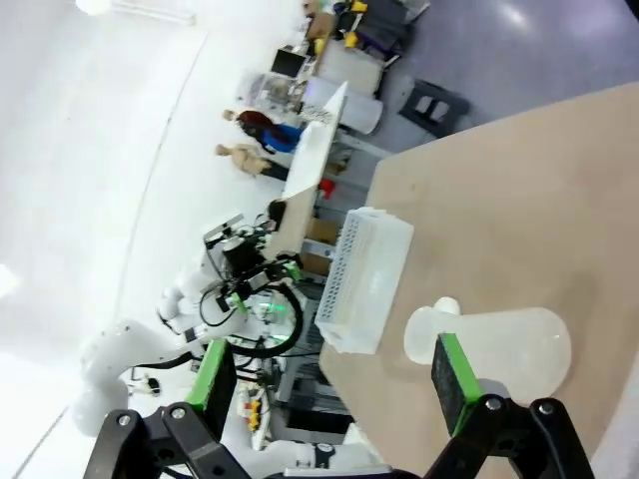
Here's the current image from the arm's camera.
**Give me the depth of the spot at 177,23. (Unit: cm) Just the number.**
373.1

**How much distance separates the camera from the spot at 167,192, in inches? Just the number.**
156.5

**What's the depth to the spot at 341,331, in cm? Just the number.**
80.1

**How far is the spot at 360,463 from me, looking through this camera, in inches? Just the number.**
30.3

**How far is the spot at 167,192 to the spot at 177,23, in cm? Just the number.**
219.4

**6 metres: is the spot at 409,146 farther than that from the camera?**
No

